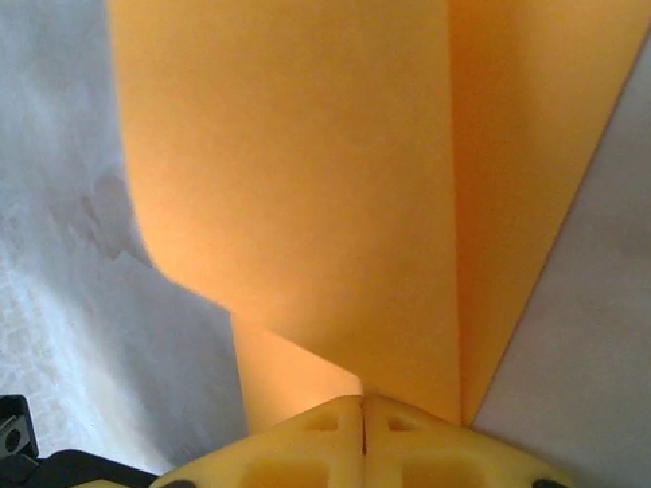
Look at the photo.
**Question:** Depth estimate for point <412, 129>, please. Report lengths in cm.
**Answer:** Somewhere near 6.3 cm.

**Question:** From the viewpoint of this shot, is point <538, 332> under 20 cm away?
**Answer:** Yes.

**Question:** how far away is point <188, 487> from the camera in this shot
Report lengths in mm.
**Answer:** About 65 mm.

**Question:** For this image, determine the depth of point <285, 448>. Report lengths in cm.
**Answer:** Estimated at 7.3 cm.

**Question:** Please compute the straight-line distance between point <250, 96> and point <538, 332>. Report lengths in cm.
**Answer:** Roughly 4.6 cm in a straight line.

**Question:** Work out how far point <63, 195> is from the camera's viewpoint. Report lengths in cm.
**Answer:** Approximately 18.8 cm.

